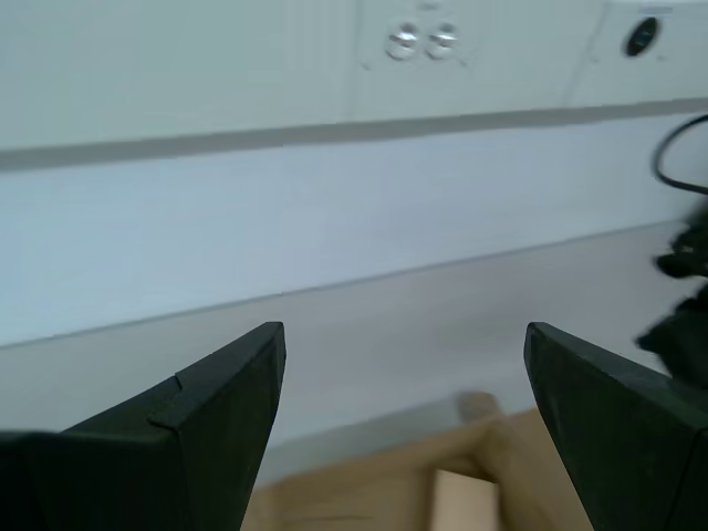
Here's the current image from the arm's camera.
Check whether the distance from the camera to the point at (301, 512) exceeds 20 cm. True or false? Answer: true
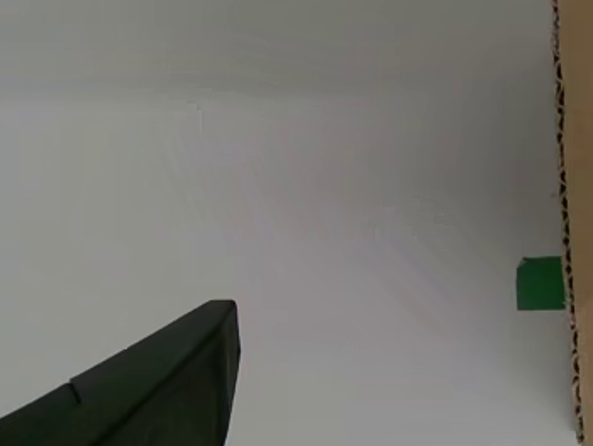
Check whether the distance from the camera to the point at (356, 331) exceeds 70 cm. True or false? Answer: false
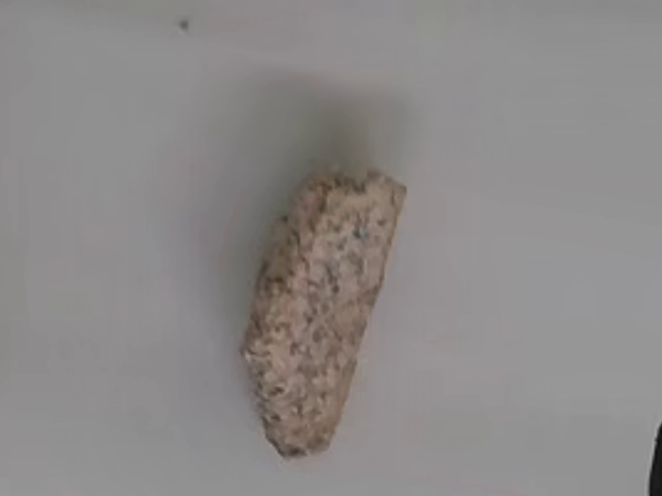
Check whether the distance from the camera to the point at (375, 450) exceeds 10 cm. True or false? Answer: true
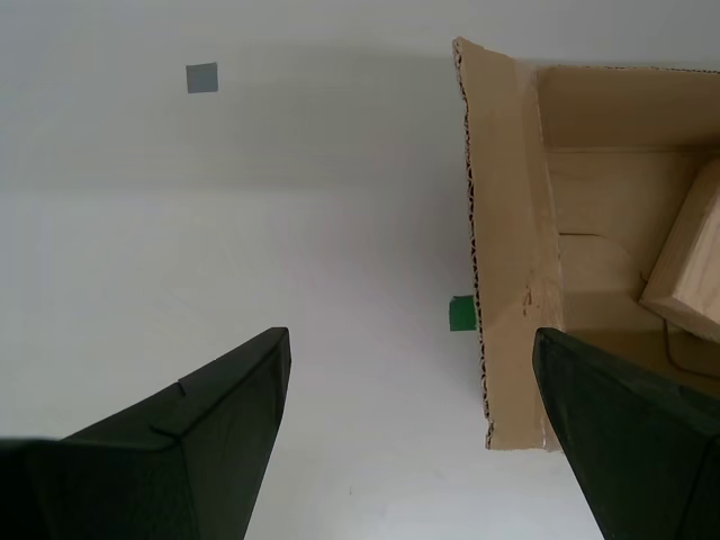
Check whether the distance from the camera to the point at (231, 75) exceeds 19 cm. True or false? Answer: true
